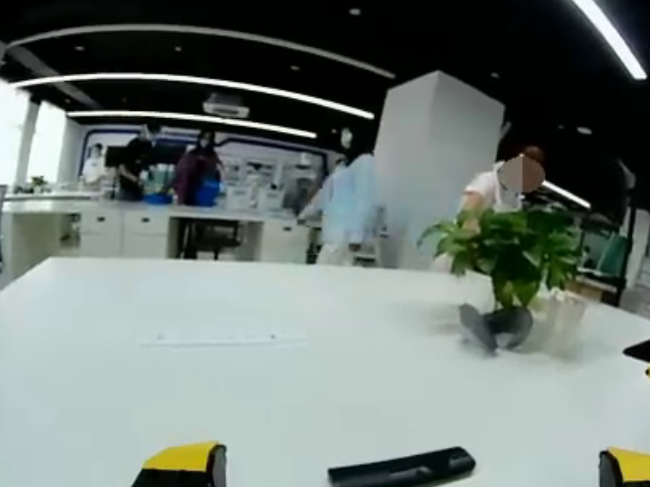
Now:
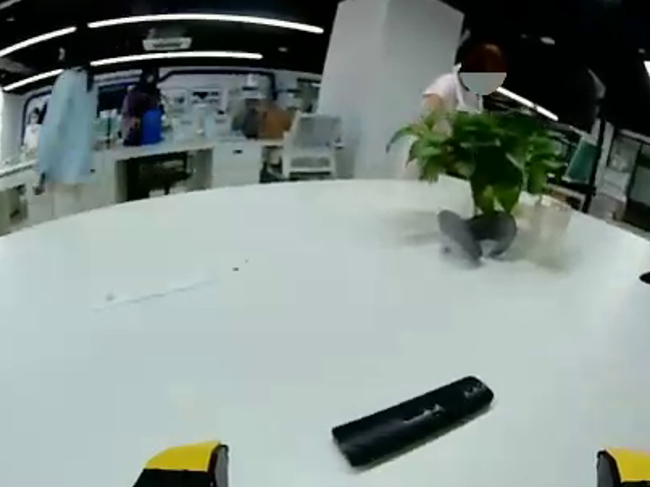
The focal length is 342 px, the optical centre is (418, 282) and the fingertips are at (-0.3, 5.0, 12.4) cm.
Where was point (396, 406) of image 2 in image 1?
[387, 461]
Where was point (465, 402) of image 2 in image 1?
[449, 467]
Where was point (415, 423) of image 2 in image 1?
[403, 477]
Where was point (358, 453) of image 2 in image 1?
out of view
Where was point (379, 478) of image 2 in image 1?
out of view
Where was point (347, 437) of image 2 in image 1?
[341, 479]
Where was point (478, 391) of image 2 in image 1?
[462, 459]
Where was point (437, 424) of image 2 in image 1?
[424, 480]
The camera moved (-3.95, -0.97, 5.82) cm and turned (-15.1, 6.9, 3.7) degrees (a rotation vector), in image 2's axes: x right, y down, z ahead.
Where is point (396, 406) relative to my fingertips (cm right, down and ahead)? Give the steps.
Same point in image 1: (387, 461)
Lens distortion: too large to triangulate
Depth by eye ~ 27.1 cm
Right of the camera ~ -1.8 cm
Down from the camera ~ 10.3 cm
From the fingertips = (right, down, depth) - fingertips = (-1.8, 10.3, 27.1) - (-0.3, 5.0, 12.4) = (-1.5, 5.3, 14.7) cm
Would the fingertips close on that exact spot? no
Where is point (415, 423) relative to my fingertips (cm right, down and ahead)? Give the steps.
Same point in image 1: (403, 477)
Lens distortion: too large to triangulate
Depth by eye ~ 25.7 cm
Right of the camera ~ -0.2 cm
Down from the camera ~ 11.2 cm
From the fingertips = (right, down, depth) - fingertips = (-0.2, 11.2, 25.7) - (-0.3, 5.0, 12.4) = (0.1, 6.2, 13.3) cm
Would the fingertips close on that exact spot? no
